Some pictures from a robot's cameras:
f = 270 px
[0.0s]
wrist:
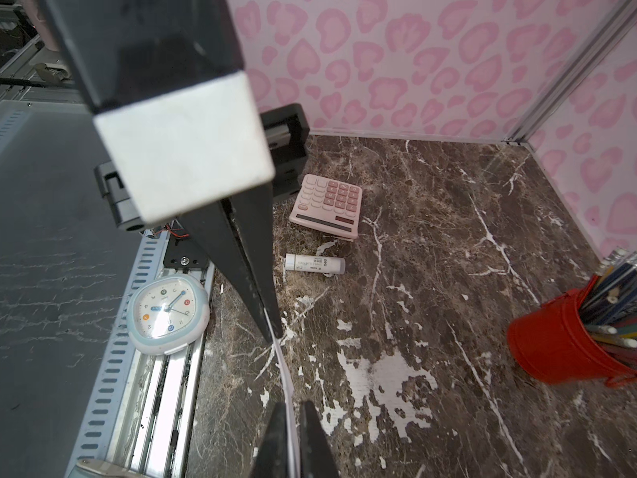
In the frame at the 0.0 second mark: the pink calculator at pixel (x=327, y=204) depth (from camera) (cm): 49.7
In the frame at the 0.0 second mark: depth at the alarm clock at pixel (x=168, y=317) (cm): 34.9
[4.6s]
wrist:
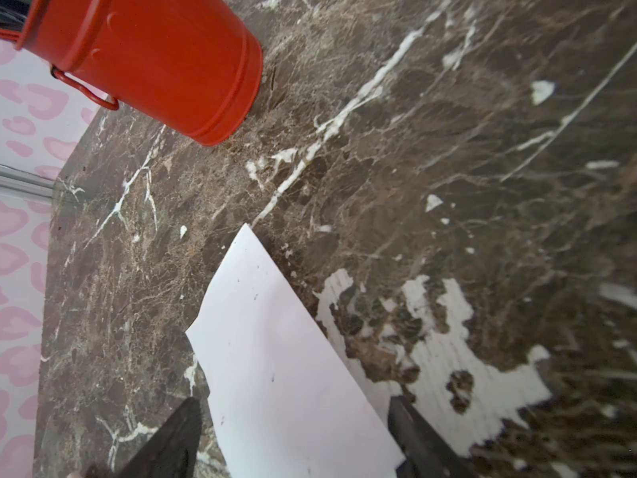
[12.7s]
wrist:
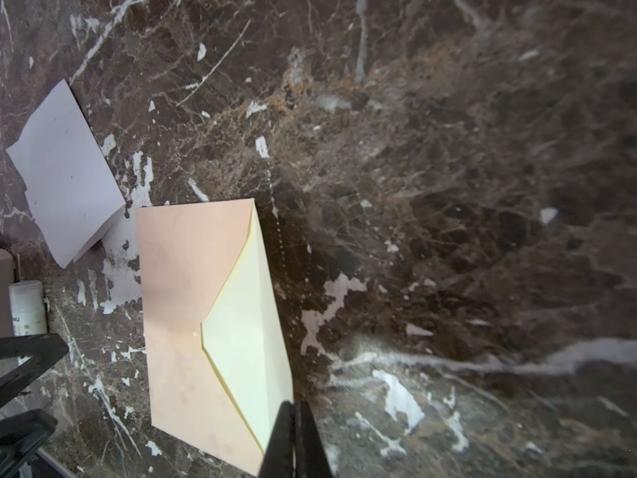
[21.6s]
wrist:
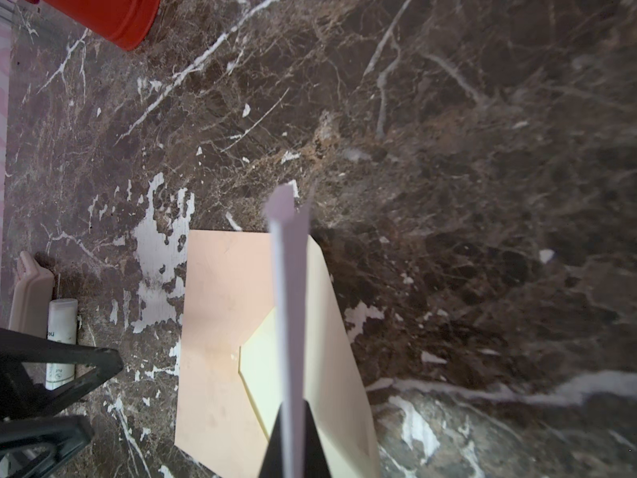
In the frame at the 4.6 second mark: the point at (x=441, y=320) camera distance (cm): 11.4
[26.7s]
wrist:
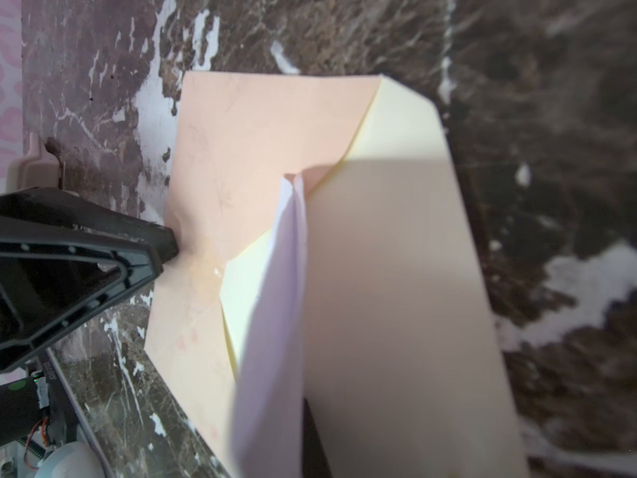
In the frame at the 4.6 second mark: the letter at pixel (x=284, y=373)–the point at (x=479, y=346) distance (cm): 8.6
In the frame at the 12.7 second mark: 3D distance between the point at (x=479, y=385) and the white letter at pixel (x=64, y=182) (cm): 30.6
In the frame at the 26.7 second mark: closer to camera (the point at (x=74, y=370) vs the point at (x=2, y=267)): point at (x=2, y=267)
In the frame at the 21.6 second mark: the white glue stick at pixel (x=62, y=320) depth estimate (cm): 27.1
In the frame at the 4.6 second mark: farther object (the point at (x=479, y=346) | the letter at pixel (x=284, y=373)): letter at pixel (x=284, y=373)
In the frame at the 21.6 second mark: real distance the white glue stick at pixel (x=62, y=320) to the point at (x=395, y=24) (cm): 39.7
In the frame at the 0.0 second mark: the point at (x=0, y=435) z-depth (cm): 27.9
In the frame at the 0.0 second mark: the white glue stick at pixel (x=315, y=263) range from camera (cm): 43.2
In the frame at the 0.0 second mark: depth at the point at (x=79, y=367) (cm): 32.5
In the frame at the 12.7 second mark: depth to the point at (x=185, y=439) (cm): 18.1
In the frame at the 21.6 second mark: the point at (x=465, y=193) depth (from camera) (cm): 12.6
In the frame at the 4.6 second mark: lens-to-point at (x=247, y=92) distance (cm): 18.9
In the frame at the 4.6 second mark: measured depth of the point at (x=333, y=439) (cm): 11.6
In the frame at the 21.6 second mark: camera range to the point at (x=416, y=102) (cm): 13.6
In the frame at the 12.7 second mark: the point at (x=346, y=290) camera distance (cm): 13.0
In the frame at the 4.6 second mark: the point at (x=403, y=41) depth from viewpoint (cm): 14.2
